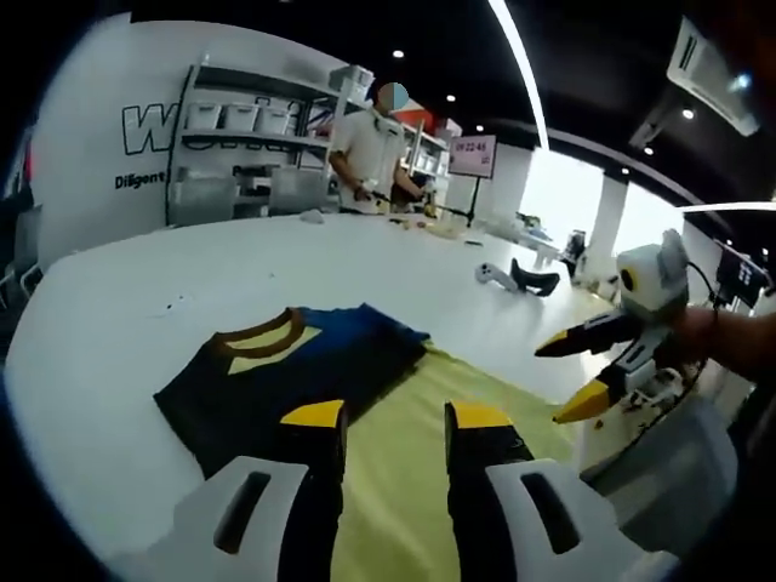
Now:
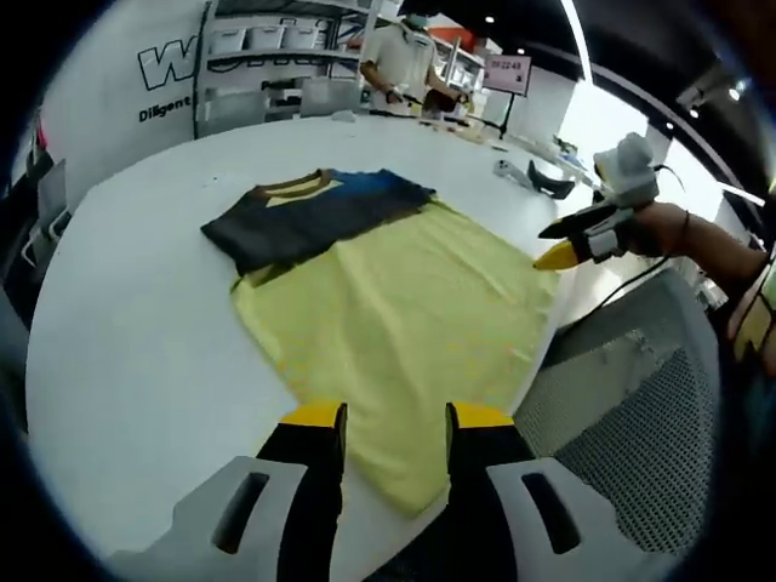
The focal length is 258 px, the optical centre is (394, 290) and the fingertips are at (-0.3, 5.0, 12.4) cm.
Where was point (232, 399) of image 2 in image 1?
out of view
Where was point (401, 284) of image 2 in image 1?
[413, 490]
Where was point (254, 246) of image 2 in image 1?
[213, 441]
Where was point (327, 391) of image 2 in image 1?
out of view
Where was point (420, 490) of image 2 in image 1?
out of view
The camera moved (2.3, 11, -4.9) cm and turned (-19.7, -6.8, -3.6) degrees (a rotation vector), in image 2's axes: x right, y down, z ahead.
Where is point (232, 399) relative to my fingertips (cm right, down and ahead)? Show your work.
Match in image 1: out of view, so can't triangulate
Depth by eye ≈ 14.8 cm
Right of the camera ≈ -11.8 cm
Down from the camera ≈ 7.9 cm
Offset = (right, down, depth) - fingertips = (-11.8, 7.9, 14.8) - (-0.3, 5.0, 12.4) = (-11.5, 2.9, 2.4) cm
If I closed now, would that point be between the fingertips? no
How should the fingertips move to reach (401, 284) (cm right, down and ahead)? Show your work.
Match in image 1: (413, 490)
Lens distortion: too large to triangulate
Depth by eye ≈ 26.0 cm
Right of the camera = (x - centre x) × depth / focal length = (401 - 394) × 26.0 / 258 = 0.7 cm
Down from the camera = (y - centre y) × depth / focal length = (284 - 290) × 26.0 / 258 = -0.6 cm
Offset = (right, down, depth) - fingertips = (0.7, -0.6, 26.0) - (-0.3, 5.0, 12.4) = (1.0, -5.6, 13.6) cm
If I closed now, would that point be between the fingertips? no
